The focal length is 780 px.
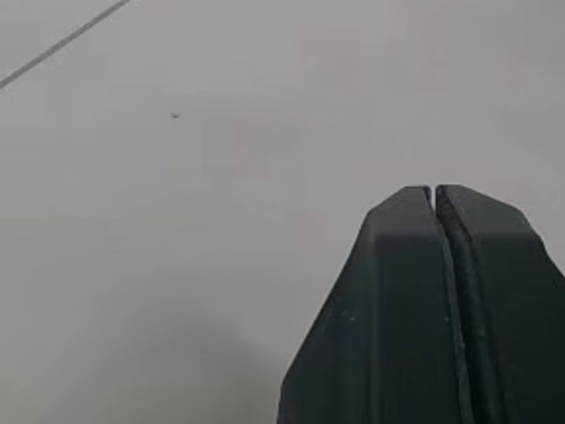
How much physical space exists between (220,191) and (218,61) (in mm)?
39

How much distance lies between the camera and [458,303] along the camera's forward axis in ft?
0.225

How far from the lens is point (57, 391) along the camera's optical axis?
0.138m

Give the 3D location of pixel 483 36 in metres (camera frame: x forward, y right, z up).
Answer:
(0.176, 0.047, 0.041)

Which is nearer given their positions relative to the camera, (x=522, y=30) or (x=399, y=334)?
(x=399, y=334)

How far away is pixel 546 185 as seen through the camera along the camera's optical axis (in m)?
0.150

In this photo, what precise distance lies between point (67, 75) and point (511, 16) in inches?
4.20

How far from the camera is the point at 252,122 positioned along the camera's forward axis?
170 mm

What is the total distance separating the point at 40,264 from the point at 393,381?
0.357 ft

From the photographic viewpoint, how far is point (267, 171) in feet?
0.528

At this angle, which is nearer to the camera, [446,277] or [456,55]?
[446,277]

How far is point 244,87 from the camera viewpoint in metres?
0.177

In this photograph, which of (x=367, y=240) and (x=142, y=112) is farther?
(x=142, y=112)

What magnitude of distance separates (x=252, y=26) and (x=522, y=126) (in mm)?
71

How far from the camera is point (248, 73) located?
180mm

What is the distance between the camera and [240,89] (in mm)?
177

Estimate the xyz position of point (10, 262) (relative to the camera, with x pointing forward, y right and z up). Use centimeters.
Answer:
(15.6, -5.2, -1.0)

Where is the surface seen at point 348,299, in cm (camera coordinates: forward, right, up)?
(7.2, 0.6, -0.8)

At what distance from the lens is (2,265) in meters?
0.156

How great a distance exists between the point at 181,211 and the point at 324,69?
4.8 centimetres
